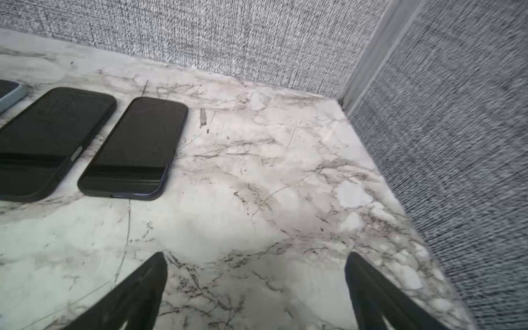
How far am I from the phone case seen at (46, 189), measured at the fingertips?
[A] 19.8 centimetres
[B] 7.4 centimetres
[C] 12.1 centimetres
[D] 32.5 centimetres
A
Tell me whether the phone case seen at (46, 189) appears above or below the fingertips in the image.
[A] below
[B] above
B
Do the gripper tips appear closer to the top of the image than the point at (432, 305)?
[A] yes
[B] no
A
